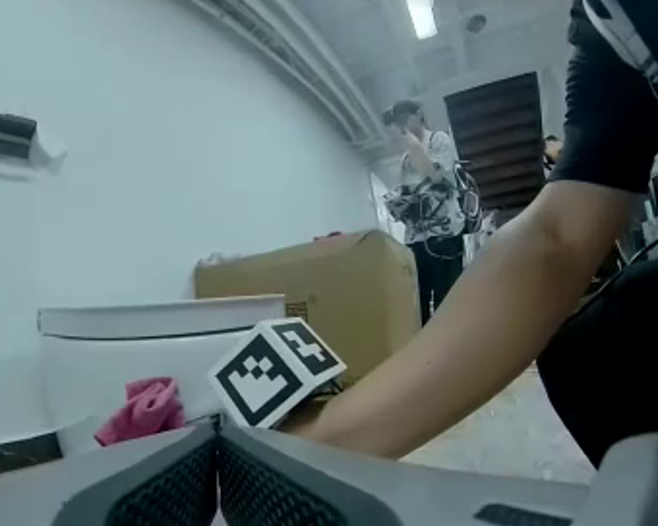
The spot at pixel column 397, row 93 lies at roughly 331.5 cm from the camera.
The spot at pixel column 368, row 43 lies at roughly 254.8 cm from the camera.
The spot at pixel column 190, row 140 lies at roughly 125.2 cm from the camera.
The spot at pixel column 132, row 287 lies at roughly 89.9 cm from the camera.
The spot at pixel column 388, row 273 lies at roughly 86.5 cm from the camera.
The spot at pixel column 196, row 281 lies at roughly 118.5 cm from the camera.
